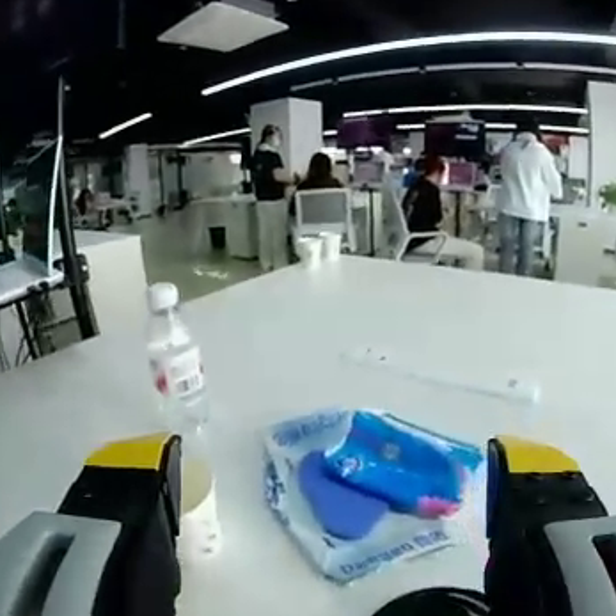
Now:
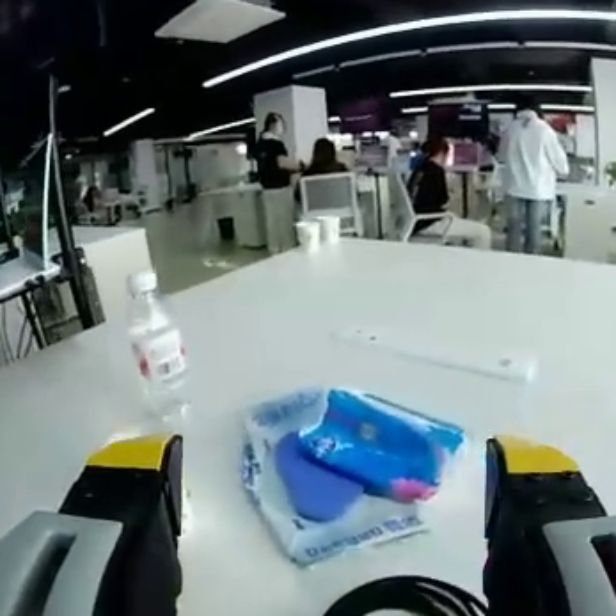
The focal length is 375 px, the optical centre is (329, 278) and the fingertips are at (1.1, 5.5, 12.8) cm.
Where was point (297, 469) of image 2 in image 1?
[321, 488]
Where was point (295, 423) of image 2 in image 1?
[316, 443]
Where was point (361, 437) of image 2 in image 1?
[383, 457]
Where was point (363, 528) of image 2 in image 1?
[392, 544]
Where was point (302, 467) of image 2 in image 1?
[326, 486]
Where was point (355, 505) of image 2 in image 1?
[381, 522]
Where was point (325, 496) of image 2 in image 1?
[352, 514]
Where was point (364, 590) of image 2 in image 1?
[400, 602]
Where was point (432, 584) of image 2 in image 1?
[464, 595]
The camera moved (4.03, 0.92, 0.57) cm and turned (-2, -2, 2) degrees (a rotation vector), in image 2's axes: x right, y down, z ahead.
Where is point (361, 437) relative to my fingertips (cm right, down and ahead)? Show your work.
Same point in image 1: (383, 457)
Lens distortion: too large to triangulate
Depth by eye ~ 32.1 cm
Right of the camera ~ 2.9 cm
Down from the camera ~ 14.6 cm
Offset = (right, down, depth) - fingertips = (2.9, 14.6, 32.1) - (1.1, 5.5, 12.8) = (1.8, 9.1, 19.3) cm
Between the fingers? no
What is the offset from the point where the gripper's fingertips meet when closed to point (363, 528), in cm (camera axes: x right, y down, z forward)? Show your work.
Same point in image 1: (392, 544)
Lens distortion: too large to triangulate
Depth by eye ~ 23.8 cm
Right of the camera ~ 2.5 cm
Down from the camera ~ 18.9 cm
Offset = (right, down, depth) - fingertips = (2.5, 18.9, 23.8) - (1.1, 5.5, 12.8) = (1.4, 13.4, 11.0) cm
Between the fingers? no
